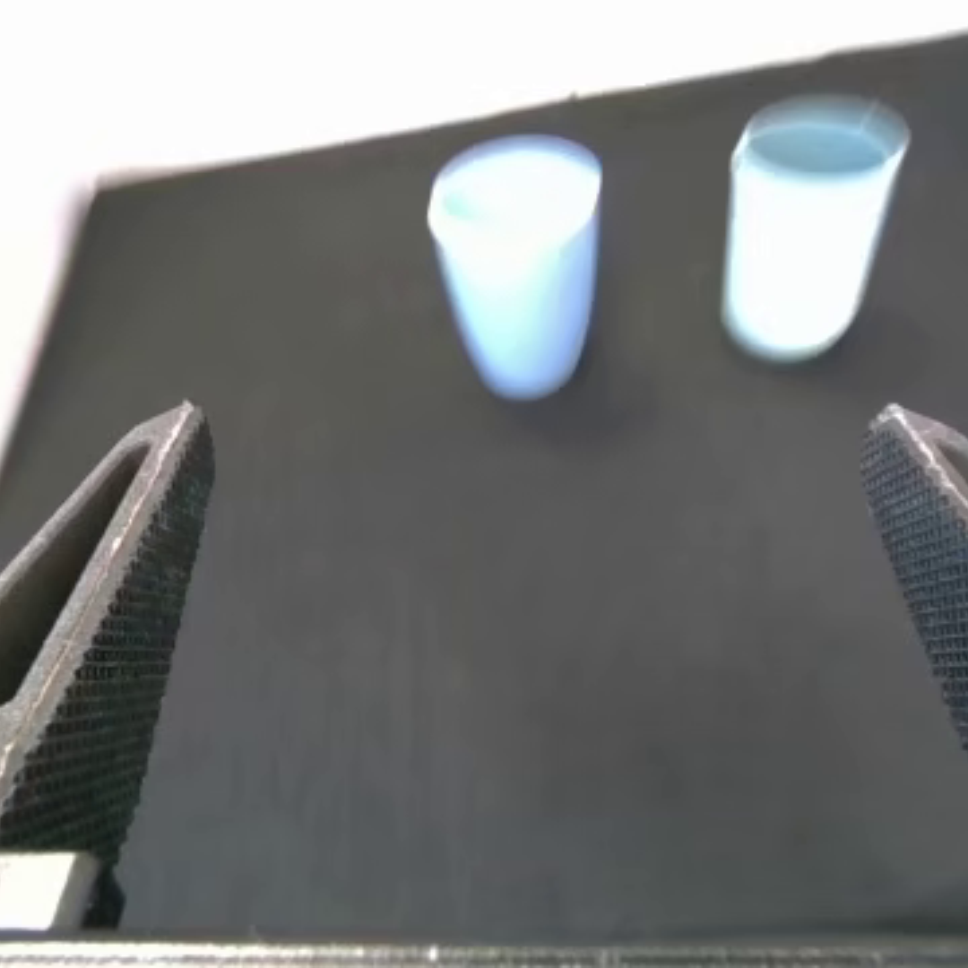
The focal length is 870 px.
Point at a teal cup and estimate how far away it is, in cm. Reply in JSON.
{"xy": [813, 227], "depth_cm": 38.4}
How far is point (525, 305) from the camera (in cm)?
40.7
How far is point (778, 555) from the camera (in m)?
0.37
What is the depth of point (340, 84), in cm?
67.1
